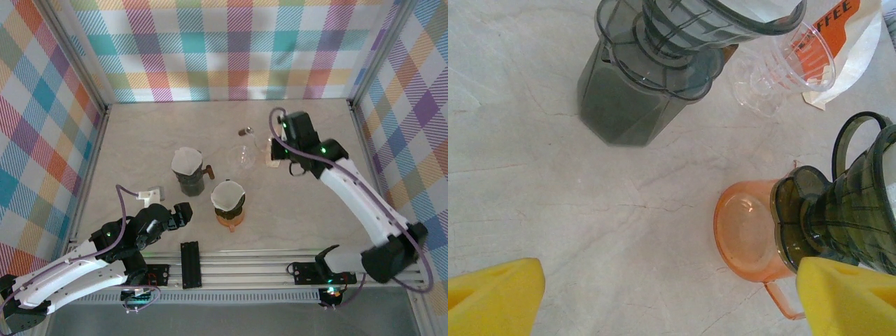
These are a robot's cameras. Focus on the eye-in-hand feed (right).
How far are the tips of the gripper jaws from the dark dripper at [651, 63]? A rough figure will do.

The gap between the jaw tips and the dark dripper at [651, 63] is about 0.14m.

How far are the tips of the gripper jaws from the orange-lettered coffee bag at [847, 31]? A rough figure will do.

The gap between the jaw tips and the orange-lettered coffee bag at [847, 31] is about 0.44m.

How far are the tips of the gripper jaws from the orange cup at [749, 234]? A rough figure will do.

The gap between the jaw tips and the orange cup at [749, 234] is about 0.21m.

